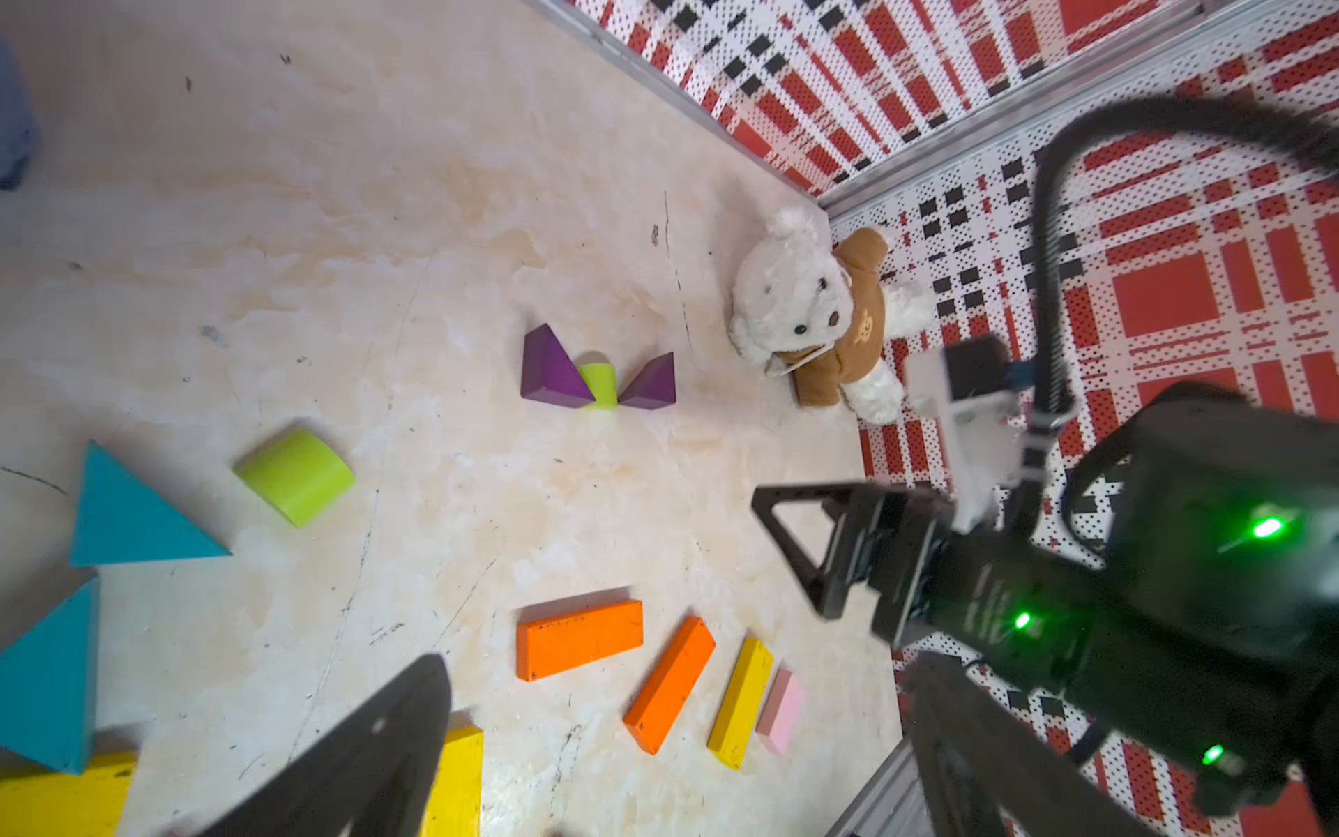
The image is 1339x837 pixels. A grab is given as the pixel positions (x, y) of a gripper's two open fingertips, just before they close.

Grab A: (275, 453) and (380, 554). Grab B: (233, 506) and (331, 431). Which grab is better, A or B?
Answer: B

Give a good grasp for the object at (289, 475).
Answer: [[215, 523], [365, 439]]

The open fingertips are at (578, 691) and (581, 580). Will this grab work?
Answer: Yes

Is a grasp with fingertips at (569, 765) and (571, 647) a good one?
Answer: No

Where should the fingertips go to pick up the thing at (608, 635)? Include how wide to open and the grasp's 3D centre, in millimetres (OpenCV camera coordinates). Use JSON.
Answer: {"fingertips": [[579, 591], [581, 679]], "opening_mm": 52, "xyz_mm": [-63, 138, 314]}

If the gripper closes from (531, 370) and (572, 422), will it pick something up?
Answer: No

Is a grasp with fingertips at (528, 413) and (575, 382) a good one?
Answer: Yes

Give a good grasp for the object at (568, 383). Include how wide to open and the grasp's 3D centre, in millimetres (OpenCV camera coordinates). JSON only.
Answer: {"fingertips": [[497, 400], [577, 357]], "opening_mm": 71, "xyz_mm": [-92, -24, 319]}

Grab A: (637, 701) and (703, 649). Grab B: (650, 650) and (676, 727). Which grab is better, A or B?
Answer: B

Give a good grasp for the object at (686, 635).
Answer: [[651, 634], [693, 710]]

